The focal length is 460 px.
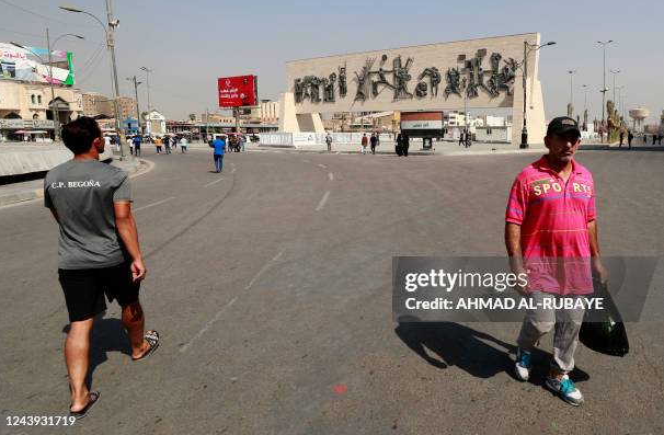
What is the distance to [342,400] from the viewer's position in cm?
297

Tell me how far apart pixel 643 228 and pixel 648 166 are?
15.5 m

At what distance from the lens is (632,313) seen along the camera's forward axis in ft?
14.1

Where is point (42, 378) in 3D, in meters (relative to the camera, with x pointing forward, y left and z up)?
(3.30, 2.08, -1.16)

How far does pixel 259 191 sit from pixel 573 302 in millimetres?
11331

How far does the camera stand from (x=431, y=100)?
182ft

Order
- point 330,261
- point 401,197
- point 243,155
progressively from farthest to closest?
1. point 243,155
2. point 401,197
3. point 330,261

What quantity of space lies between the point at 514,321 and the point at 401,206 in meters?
6.11

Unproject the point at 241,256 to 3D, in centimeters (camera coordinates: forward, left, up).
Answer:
(633, 125, -54)

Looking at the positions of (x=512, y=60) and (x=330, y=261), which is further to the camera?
(x=512, y=60)

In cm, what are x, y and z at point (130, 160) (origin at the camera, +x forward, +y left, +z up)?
(2701, 1185, 336)

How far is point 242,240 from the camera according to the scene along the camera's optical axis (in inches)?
285

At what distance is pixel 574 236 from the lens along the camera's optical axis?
2827mm

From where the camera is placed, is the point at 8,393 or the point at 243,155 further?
the point at 243,155

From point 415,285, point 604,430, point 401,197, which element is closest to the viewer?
point 604,430

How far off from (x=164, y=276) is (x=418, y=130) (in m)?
33.2

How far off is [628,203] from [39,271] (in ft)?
37.1

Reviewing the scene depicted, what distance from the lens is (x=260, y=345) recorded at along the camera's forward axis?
12.3 ft

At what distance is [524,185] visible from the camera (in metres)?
2.85

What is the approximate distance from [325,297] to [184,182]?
13.1 m

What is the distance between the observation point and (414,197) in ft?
37.5

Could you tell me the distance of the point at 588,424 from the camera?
8.84 feet
